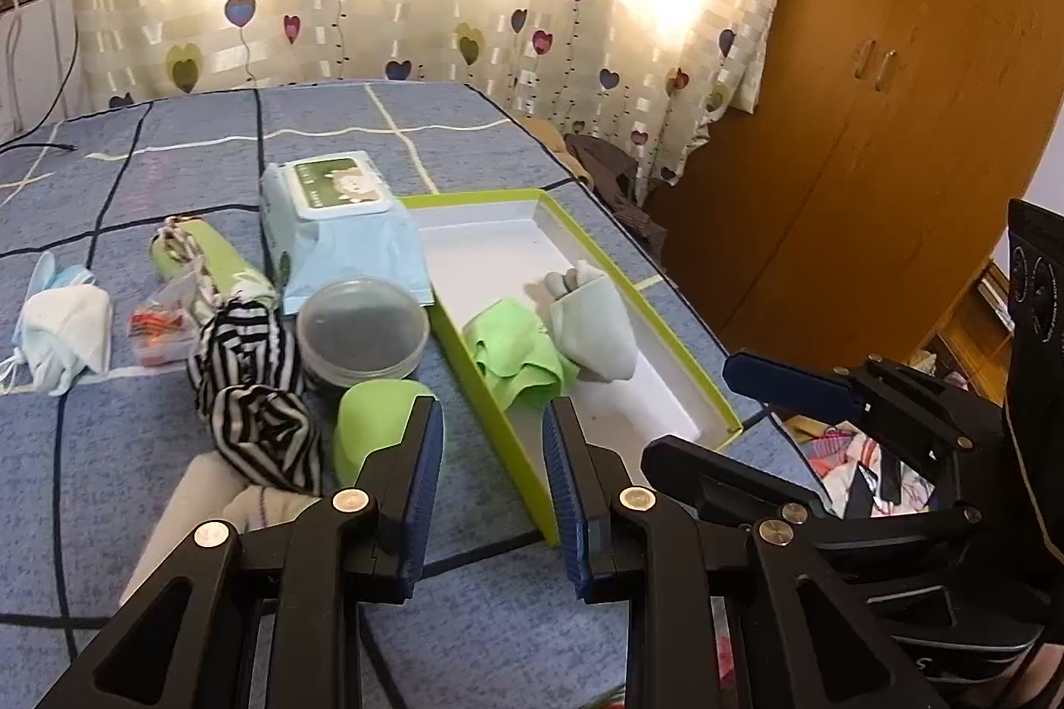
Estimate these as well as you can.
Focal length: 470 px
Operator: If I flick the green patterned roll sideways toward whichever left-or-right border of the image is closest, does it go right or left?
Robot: left
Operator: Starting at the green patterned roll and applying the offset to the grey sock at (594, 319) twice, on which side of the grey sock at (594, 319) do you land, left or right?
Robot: right
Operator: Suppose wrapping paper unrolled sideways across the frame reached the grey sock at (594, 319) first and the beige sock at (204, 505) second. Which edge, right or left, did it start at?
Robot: right
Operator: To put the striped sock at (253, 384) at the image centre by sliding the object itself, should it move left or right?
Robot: right
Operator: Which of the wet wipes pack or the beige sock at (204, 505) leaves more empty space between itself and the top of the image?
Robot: the beige sock
